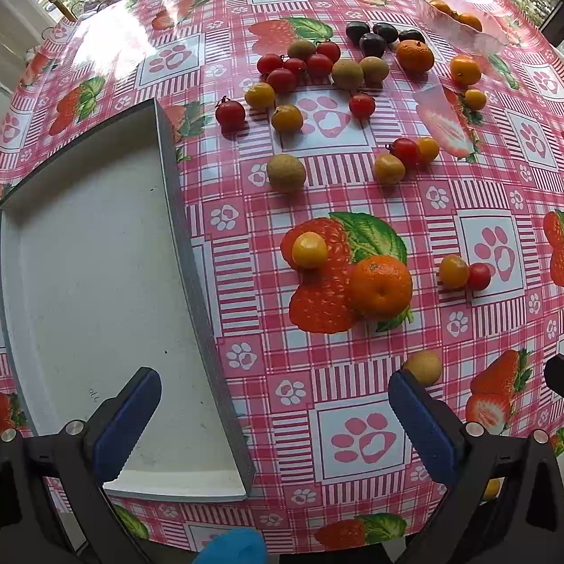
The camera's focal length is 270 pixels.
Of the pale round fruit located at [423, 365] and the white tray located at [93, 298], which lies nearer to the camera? the pale round fruit
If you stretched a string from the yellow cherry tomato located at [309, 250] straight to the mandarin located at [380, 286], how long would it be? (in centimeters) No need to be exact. around 5 centimeters
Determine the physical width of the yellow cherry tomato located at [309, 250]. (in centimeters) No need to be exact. around 2 centimeters
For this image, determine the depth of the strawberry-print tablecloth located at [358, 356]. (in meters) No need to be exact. around 0.17 meters
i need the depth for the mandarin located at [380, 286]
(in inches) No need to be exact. around 6 inches
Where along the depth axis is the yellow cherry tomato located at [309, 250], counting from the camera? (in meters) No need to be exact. around 0.16 meters
